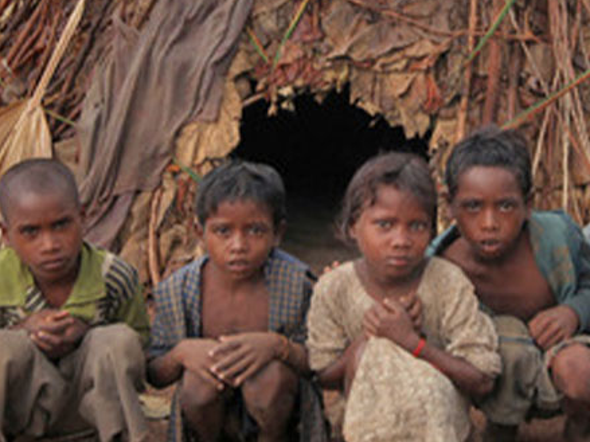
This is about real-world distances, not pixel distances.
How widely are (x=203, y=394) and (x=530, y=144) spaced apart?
5.90 feet

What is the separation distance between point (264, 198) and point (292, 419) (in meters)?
0.70

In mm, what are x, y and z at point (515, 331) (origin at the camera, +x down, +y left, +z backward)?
(311, -622, -2990)

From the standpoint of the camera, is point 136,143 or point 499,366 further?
point 136,143

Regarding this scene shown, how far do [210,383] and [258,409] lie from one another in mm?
158

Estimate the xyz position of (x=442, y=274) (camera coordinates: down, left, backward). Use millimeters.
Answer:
(147, -406, -2913)

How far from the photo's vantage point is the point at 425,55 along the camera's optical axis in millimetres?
4224

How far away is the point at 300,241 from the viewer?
577cm

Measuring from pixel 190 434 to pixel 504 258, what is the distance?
106 cm

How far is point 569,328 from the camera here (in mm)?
2985

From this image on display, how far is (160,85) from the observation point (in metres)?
4.33

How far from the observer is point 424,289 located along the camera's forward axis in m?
2.91

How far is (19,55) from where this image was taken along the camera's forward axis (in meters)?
4.83

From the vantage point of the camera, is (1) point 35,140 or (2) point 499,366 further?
(1) point 35,140

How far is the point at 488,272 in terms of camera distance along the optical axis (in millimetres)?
3112

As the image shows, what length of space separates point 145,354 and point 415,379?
0.86 metres

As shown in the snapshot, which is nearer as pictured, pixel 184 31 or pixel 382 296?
pixel 382 296

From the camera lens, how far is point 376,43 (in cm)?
426

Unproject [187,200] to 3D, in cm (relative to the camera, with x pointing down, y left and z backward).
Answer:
(-8, 42, -429)

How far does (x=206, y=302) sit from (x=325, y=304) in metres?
0.40

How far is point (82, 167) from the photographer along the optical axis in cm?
435
